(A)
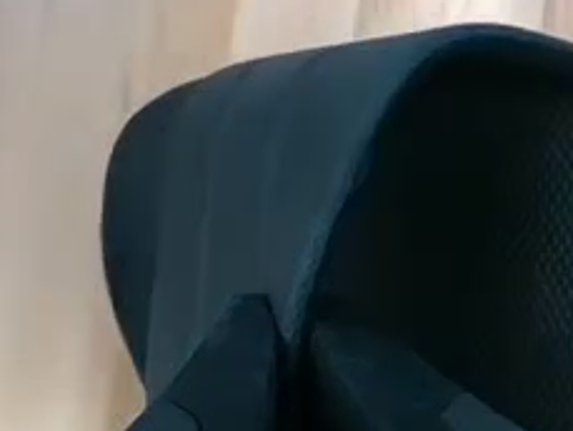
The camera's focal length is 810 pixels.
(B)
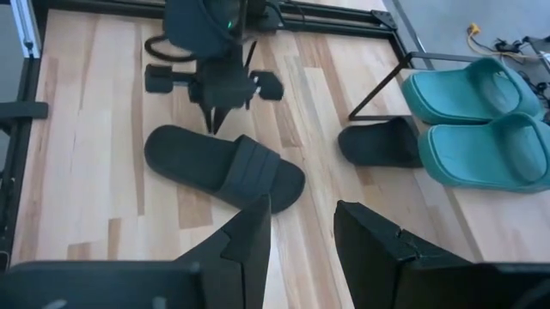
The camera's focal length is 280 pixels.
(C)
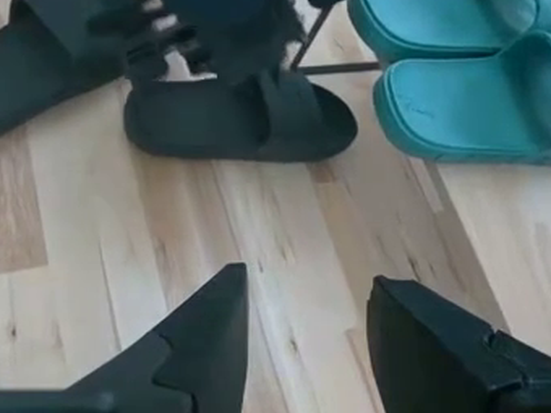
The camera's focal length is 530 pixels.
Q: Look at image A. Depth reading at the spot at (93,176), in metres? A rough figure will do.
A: 0.29
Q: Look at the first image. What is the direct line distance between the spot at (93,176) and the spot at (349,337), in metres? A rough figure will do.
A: 0.21
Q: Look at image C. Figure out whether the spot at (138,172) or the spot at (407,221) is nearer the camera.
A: spot at (138,172)
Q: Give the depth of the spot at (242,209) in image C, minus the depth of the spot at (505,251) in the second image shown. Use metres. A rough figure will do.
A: 0.17
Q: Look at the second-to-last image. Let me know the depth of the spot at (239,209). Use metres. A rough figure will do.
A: 0.42
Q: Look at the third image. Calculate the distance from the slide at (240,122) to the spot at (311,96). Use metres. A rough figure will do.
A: 0.09
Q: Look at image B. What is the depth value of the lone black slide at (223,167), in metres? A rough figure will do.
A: 0.42
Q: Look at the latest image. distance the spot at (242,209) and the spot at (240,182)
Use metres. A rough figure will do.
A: 0.03
